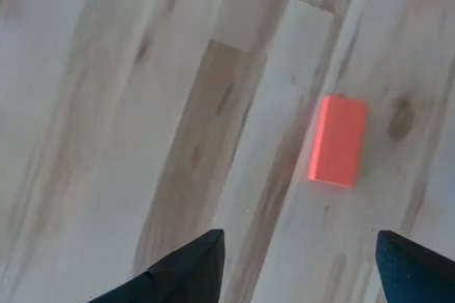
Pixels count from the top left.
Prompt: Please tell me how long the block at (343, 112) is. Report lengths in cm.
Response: Around 5.9 centimeters, longest side.

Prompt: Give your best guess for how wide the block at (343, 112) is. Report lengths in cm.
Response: The block at (343, 112): about 3.2 centimeters.

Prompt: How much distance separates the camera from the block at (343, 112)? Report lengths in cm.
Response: Somewhere near 22.8 centimeters.

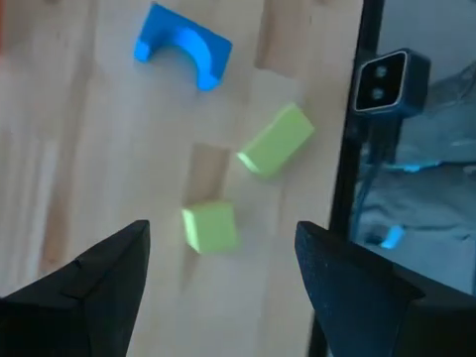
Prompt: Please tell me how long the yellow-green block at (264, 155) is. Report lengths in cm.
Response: Around 6.2 centimeters, longest side.

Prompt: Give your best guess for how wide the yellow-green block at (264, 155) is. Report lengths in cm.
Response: The yellow-green block at (264, 155): about 3.1 centimeters.

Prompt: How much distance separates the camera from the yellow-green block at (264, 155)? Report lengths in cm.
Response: Somewhere near 24.6 centimeters.

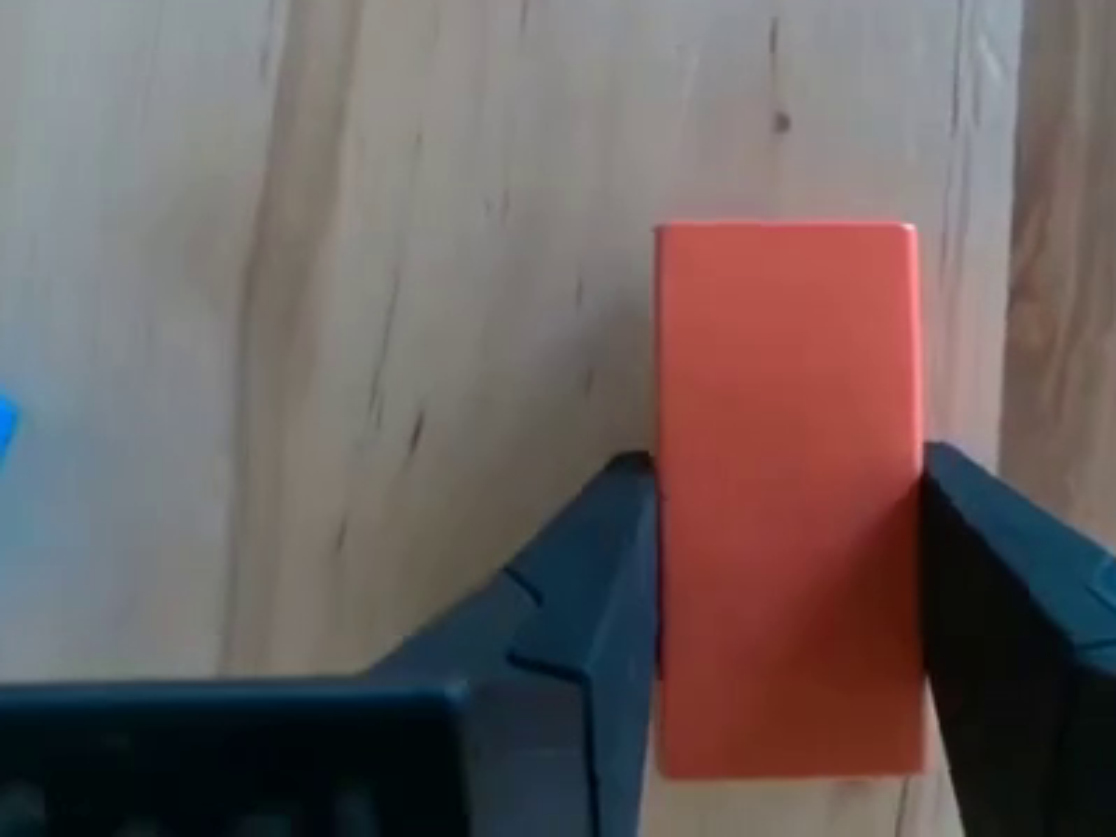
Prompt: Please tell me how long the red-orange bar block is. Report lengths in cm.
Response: Around 5.7 centimeters, longest side.

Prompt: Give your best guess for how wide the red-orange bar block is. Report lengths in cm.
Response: The red-orange bar block: about 2.6 centimeters.

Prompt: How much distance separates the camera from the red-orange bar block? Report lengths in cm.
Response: Somewhere near 9.2 centimeters.

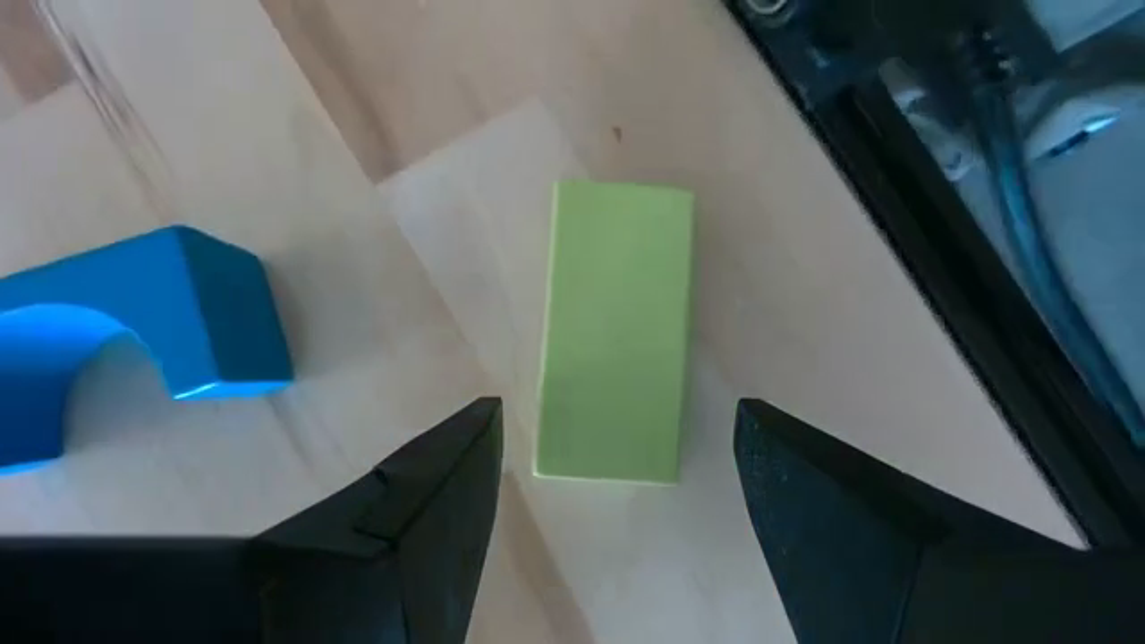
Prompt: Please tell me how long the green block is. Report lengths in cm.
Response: Around 5.8 centimeters, longest side.

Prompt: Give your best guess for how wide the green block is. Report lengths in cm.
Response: The green block: about 2.8 centimeters.

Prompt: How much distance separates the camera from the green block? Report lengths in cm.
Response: Somewhere near 11.4 centimeters.

